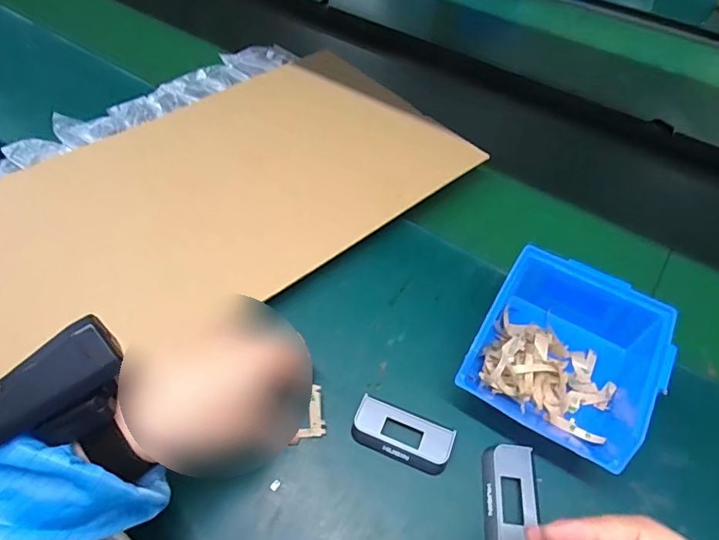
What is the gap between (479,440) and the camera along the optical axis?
1.157 ft

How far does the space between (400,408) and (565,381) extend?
0.439 feet

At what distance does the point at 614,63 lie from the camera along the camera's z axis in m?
0.745

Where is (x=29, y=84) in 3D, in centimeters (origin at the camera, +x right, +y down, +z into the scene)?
(-43.0, -24.2, 61.0)

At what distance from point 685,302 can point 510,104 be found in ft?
1.549

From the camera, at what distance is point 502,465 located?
0.338 m

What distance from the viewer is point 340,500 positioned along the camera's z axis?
13.03 inches

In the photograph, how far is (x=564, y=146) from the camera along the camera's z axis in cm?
79.3

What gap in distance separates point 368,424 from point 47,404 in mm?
210

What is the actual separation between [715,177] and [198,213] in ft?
2.323

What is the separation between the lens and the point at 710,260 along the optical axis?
2.204 ft

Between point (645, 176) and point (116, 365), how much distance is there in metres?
0.775

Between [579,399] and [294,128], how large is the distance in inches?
18.08

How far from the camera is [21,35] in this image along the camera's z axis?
2.016ft

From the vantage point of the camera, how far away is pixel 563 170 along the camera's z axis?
0.808m

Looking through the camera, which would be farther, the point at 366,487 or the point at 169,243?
the point at 169,243

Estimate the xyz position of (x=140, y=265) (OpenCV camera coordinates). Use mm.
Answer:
(-253, -5, 541)

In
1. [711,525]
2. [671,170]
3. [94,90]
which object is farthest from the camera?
[671,170]

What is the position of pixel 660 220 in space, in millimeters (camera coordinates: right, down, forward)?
(467, -77, 724)

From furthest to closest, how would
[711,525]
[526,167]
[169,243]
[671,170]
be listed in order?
[526,167] → [671,170] → [169,243] → [711,525]

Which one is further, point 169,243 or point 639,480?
point 169,243

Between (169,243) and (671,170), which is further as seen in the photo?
(671,170)

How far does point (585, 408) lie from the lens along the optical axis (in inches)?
14.68
